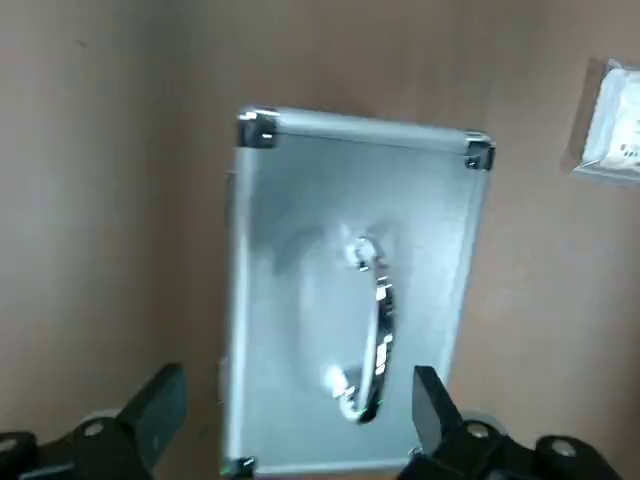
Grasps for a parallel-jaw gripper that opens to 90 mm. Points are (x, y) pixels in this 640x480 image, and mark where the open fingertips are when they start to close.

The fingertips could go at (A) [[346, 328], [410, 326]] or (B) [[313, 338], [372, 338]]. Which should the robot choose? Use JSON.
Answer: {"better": "A", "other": "finger_hits_object"}

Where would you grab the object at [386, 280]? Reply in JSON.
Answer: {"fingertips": [[345, 333], [408, 337]]}

